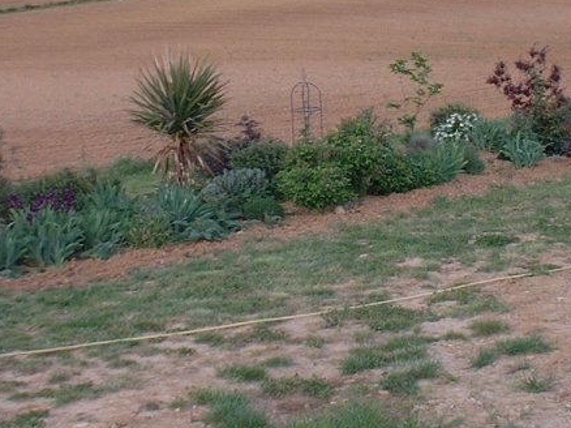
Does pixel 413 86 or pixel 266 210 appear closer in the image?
pixel 266 210

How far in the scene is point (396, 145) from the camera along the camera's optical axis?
13.6 metres

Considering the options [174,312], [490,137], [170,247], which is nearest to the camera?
[174,312]

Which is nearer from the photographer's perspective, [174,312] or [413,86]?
[174,312]

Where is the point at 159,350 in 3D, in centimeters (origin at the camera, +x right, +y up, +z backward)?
(-83, -89, -714)

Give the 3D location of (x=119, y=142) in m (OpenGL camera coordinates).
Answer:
(-3.06, 1.32, -19.76)

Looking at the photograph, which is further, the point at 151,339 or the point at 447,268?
the point at 447,268

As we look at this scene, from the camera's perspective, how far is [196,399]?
6.12m

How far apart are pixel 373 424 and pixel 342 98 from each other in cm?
1852

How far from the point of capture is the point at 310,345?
7.11 m

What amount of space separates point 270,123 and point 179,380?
48.0ft

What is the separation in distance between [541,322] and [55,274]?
4.29m

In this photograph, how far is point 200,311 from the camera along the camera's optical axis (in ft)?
26.3

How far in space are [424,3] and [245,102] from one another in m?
19.4

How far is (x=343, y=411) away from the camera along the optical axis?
5785mm

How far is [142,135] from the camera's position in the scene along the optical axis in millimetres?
20567

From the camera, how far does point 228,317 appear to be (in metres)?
7.83

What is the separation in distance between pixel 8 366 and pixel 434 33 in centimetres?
2955

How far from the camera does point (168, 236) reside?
10.4 metres

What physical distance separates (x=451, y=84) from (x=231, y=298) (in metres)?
18.4

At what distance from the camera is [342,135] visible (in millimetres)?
11873

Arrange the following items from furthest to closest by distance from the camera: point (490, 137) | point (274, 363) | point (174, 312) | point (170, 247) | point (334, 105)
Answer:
point (334, 105)
point (490, 137)
point (170, 247)
point (174, 312)
point (274, 363)

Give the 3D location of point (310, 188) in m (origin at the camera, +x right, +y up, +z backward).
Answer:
(0.27, 0.27, -11.35)
